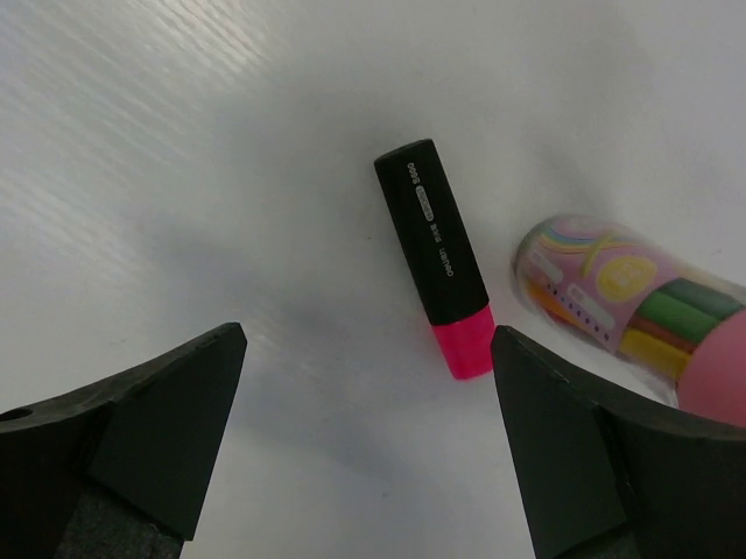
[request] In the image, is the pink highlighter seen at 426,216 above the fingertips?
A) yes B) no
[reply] A
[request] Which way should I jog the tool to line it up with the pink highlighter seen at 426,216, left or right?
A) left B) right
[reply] B
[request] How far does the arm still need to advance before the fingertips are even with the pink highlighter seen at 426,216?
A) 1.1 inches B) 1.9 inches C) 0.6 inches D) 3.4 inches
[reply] B
